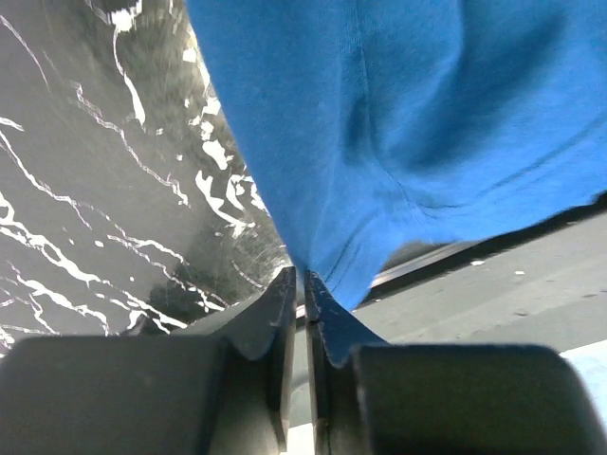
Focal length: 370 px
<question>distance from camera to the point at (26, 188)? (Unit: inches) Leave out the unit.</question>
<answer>7.2</answer>
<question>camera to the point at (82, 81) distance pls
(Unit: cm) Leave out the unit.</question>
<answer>14.9</answer>
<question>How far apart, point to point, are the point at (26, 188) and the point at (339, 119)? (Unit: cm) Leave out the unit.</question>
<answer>15.8</answer>
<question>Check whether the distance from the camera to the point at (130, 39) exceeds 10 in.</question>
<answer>No.</answer>
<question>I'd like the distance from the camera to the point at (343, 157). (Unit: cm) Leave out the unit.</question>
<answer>16.1</answer>
